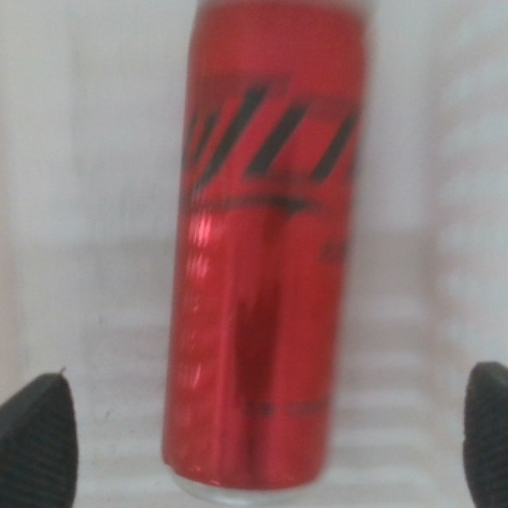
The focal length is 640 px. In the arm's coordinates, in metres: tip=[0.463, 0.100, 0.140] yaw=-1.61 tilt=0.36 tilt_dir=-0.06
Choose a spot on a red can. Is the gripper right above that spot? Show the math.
Red can: pixel (261, 268)
Going straight down, the gripper lands at: (265, 352)
Offset right in the image ≈ 0.000 m
Offset up in the image ≈ 0.024 m
Image right, in the arm's axes = (cos(yaw), sin(yaw)) = (cos(-1.61), sin(-1.61)) = (-0.039, -0.999)
Image up, in the arm's axes = (-sin(yaw), cos(yaw)) = (0.999, -0.039)
Move = offset right × image right + offset up × image up = 0.000 × (-0.039, -0.999) + 0.024 × (0.999, -0.039) = (0.024, -0.001) m
Target = tip + move = (0.463, 0.100) + (0.024, -0.001) = (0.487, 0.099) m
Length of the move = √(0.024² + (-0.001)²) = 0.024 m
Lined up (within 0.02 m)? 0.024 ≥ 0.02, so no
